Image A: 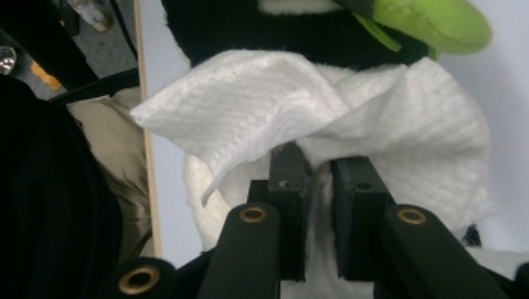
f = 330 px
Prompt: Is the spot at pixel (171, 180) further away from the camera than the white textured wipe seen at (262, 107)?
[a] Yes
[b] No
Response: a

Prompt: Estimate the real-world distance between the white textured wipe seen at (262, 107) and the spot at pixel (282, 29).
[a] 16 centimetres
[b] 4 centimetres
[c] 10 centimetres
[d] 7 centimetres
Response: d

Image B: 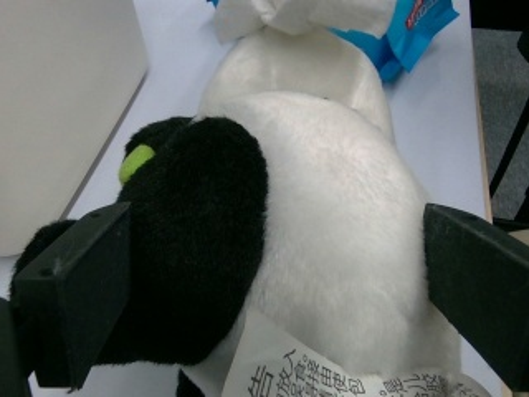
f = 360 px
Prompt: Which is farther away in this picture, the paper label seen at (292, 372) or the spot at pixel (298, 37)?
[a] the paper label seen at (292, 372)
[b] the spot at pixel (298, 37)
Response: b

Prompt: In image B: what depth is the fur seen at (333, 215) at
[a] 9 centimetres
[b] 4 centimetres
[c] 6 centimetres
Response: a

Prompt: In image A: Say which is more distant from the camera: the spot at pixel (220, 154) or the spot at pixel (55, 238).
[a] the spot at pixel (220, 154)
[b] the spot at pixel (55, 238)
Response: b

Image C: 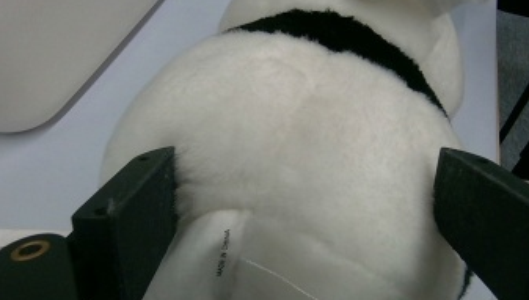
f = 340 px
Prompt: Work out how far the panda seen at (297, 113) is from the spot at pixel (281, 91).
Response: 1 centimetre

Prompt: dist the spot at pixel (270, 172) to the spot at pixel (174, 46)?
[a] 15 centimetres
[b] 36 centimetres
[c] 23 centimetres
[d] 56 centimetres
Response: c

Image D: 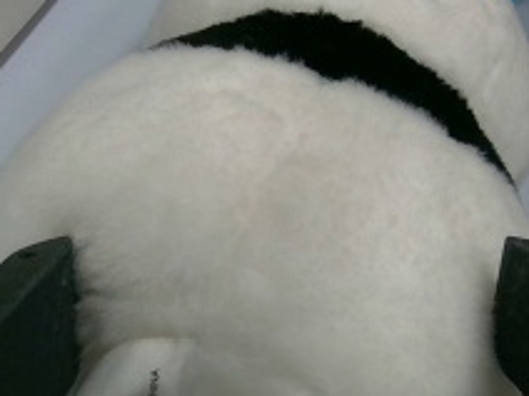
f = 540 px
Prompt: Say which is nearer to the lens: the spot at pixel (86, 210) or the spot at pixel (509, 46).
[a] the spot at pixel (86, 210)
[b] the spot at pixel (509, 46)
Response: a

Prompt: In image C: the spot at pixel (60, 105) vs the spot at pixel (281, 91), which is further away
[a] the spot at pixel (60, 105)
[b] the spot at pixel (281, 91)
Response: a

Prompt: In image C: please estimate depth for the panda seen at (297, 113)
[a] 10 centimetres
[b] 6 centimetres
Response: a

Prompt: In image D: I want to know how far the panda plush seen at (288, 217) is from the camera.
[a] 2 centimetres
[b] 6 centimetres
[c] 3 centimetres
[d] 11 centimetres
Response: d

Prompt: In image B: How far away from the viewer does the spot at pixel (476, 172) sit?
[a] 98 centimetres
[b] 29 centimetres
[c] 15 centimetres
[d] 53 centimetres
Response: b

